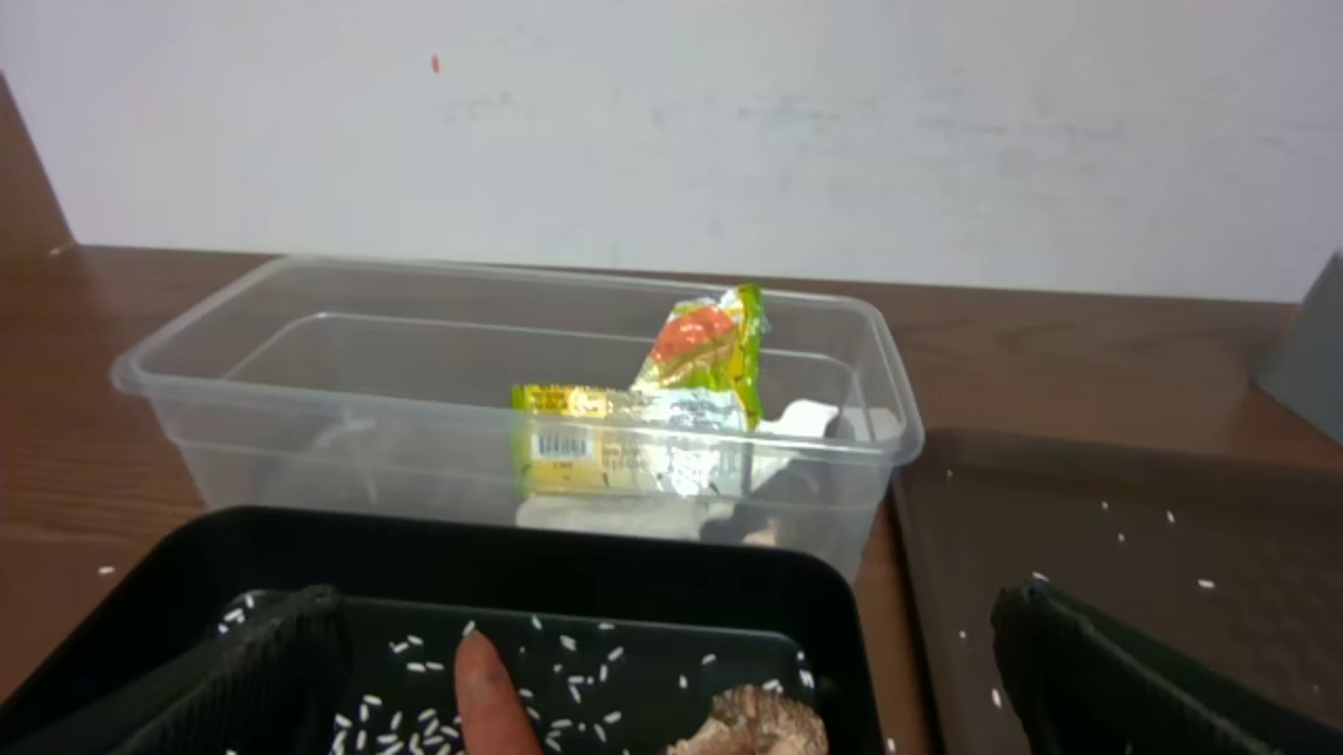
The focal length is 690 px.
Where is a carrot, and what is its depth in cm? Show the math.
Position in the image: (492, 699)
Endpoints: (460, 712), (514, 689)
Span in pixels = √((514 − 460)² + (712 − 689)²) = 59 px
Actual span ≈ 1.9 cm
Depth = focal length × actual span ÷ span in pixels = 690 × 1.9 ÷ 59 = 22.2 cm
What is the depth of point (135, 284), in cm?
55.5
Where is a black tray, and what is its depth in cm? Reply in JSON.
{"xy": [678, 600], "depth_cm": 28.4}
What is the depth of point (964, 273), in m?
0.621
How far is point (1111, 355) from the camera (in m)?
0.531
